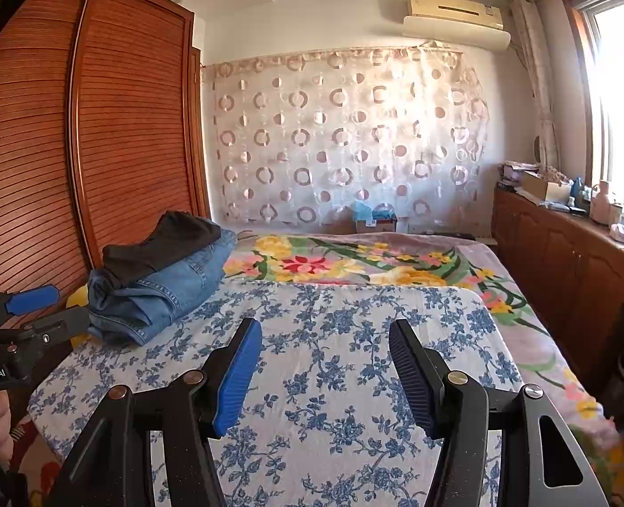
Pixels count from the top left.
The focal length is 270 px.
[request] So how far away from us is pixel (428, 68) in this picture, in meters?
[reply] 1.617 meters from the camera.
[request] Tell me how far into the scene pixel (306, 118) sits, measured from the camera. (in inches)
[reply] I'd say 78.1 inches.
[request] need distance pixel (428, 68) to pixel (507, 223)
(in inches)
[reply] My estimate is 52.0 inches.
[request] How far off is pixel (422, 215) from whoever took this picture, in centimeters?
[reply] Depth: 205.9 centimeters.
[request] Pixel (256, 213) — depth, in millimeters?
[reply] It's about 2377 millimeters away.
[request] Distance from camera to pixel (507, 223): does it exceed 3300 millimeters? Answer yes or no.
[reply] no
